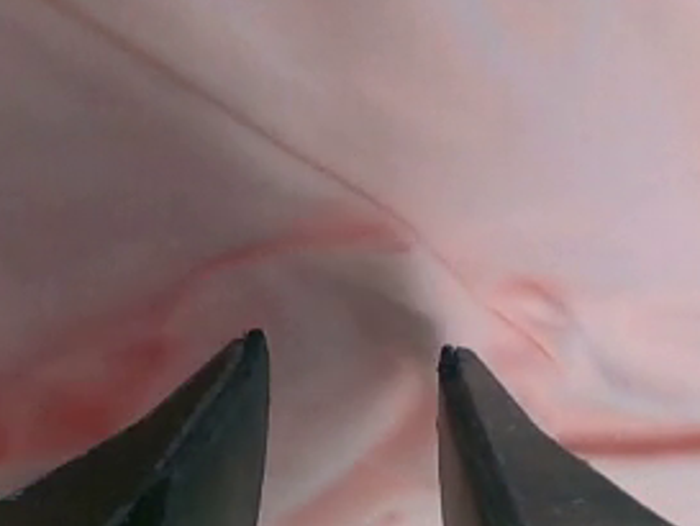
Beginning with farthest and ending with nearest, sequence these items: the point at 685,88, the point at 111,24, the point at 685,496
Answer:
the point at 685,496 > the point at 685,88 > the point at 111,24

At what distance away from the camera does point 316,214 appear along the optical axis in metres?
0.17

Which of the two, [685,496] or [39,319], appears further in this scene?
[685,496]

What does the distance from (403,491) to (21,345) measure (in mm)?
93

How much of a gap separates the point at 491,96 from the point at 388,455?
2.90 inches

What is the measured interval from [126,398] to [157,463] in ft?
0.23

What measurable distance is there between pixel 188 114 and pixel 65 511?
0.07 metres

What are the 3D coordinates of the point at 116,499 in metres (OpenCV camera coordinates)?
(-0.020, 0.020, 0.087)

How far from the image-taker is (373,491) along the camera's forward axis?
0.674 feet

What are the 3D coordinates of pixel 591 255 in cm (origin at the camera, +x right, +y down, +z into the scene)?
(5.4, -0.2, 22.1)

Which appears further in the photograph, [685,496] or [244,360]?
[685,496]

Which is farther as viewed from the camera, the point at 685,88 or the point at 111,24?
the point at 685,88

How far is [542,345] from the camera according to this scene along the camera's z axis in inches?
8.65

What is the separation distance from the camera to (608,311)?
236mm

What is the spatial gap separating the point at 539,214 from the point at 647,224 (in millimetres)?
41

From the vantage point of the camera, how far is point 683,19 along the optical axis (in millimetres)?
204

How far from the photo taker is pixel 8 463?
0.16m

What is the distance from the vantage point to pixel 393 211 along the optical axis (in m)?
0.17

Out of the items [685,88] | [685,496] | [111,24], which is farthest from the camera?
[685,496]

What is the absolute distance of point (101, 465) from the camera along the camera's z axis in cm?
9.6

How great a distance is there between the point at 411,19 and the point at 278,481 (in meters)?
0.09

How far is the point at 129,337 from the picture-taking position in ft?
0.53

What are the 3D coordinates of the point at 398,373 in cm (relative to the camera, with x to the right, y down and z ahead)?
(0.9, 2.0, 18.8)
